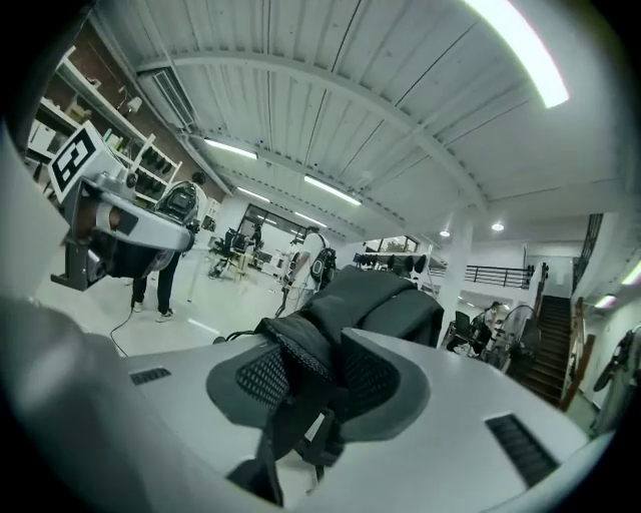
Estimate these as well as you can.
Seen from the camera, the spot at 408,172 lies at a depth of 6.5 feet.
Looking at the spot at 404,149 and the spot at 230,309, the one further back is the spot at 230,309.
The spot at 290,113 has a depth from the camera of 5.5 feet.
